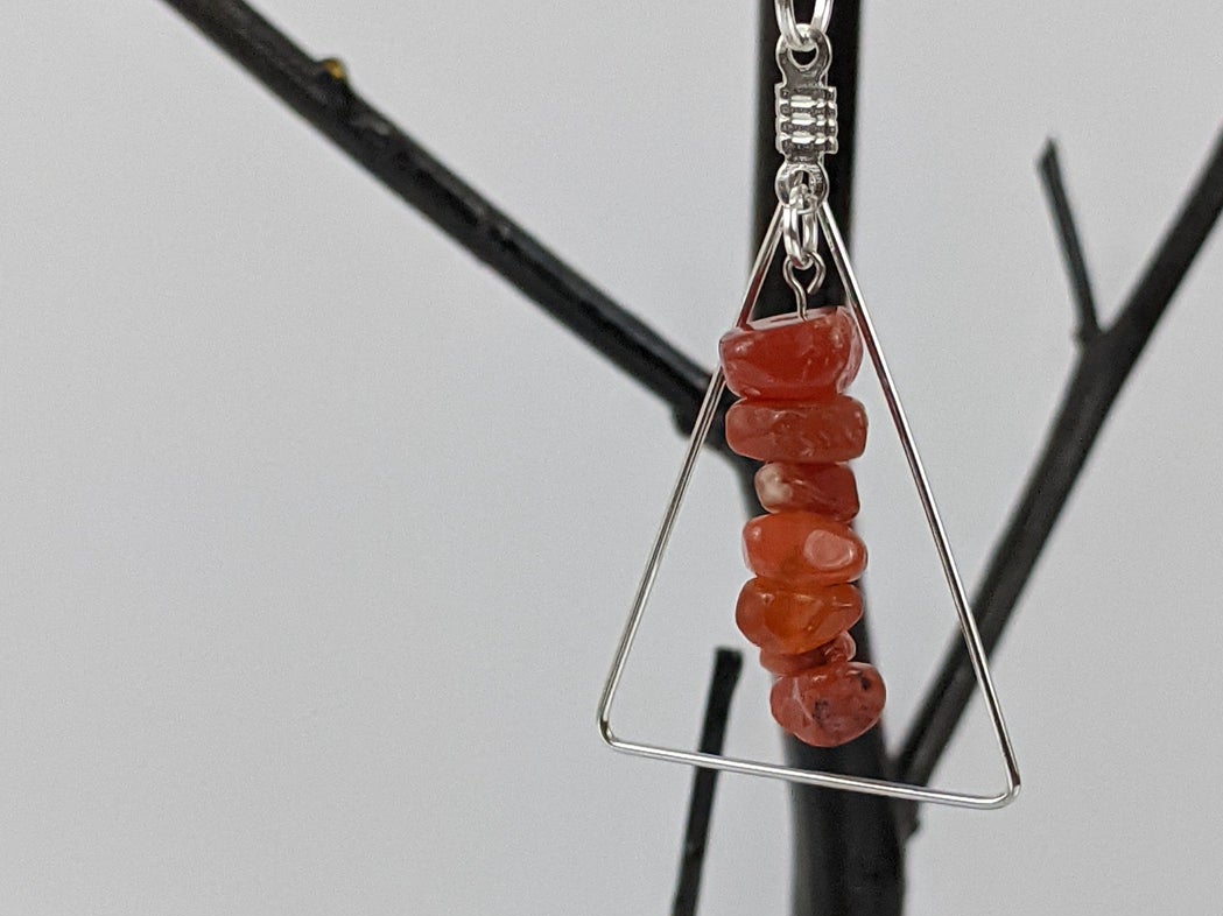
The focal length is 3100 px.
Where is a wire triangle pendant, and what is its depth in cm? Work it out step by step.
Position in the image: (930, 518)
Edge pixels: (784, 215), (834, 786)
Span in the image = √((834 − 784)² + (786 − 215)²) = 573 px
True span ≈ 3.3 cm
Distance = focal length × true span / span in the image = 3100 × 3.3 / 573 = 17.9 cm
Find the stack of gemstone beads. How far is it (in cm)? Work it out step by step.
Position in the image: (803, 518)
Edge pixels: (787, 315), (821, 746)
Span in the image = √((821 − 787)² + (746 − 315)²) = 432 px
True span ≈ 2.5 cm
Distance = focal length × true span / span in the image = 3100 × 2.5 / 432 = 17.9 cm
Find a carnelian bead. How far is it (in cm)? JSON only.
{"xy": [792, 356], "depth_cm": 17.6}
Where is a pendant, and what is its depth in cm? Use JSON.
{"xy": [806, 460], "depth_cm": 18.0}
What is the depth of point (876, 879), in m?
0.20
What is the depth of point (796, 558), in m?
0.18
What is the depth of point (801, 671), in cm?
18.3
